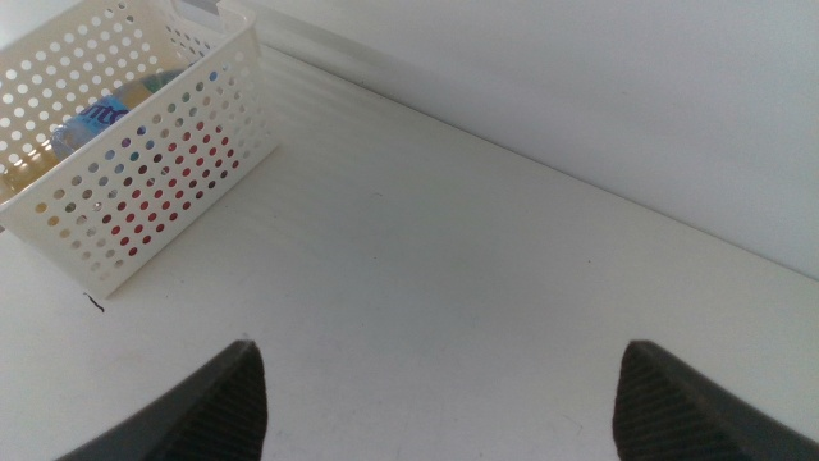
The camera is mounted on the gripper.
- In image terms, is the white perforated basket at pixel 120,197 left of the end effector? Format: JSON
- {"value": true}
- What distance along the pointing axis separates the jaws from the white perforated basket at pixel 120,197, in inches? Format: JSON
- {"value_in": 13.3}
